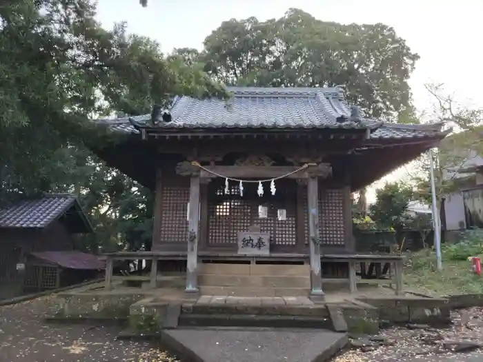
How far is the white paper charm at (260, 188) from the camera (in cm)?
778.9
